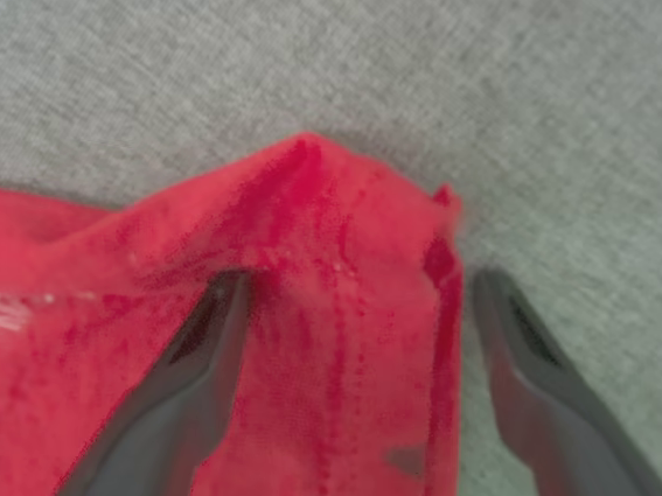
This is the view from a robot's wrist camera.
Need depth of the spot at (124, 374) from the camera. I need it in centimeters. 9.9 cm
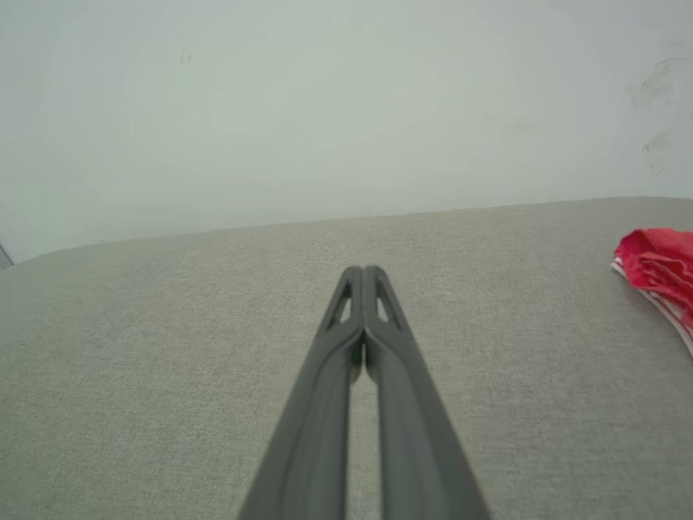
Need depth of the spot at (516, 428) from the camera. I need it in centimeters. 19.8 cm
